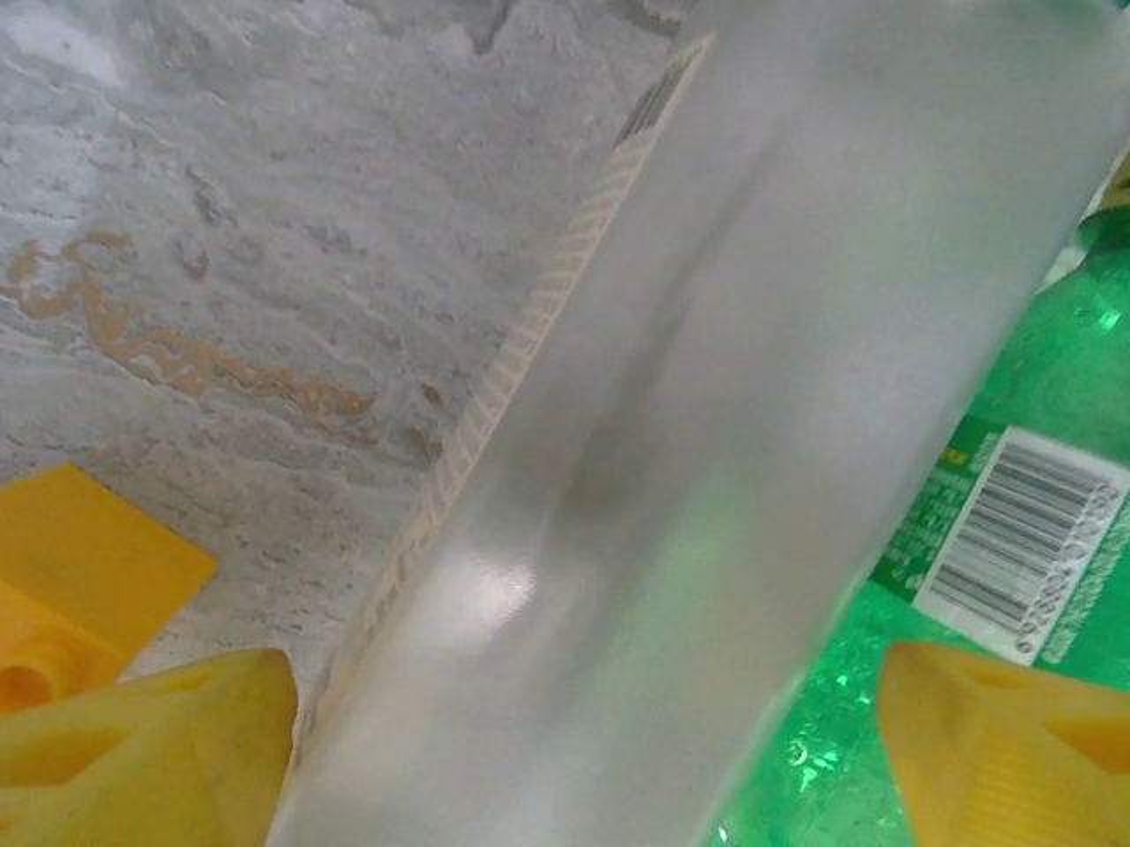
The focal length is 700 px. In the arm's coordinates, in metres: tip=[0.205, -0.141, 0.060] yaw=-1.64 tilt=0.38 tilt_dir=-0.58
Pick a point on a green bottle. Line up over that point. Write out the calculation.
Green bottle: pixel (1033, 592)
Going straight down, the gripper lands at: (539, 575)
Offset right in the image ~ 0.063 m
Offset up in the image ~ 0.010 m, ignoring height (the point only appears below the landing spot because of the viewpoint)
Image right, in the arm's axes = (cos(yaw), sin(yaw)) = (cos(-1.64), sin(-1.64)) = (-0.069, -0.998)
Image up, in the arm's axes = (-sin(yaw), cos(yaw)) = (0.998, -0.069)
Move = offset right * image right + offset up * image up = 0.063 * (-0.069, -0.998) + 0.010 * (0.998, -0.069) = (0.006, -0.064) m
Goal = tip + move = (0.205, -0.141) + (0.006, -0.064) = (0.211, -0.205) m
Length of the move = sqrt(0.006**2 + (-0.064)**2) = 0.064 m
Lined up before the move (within 0.02 m)? 0.064 >= 0.02, so no
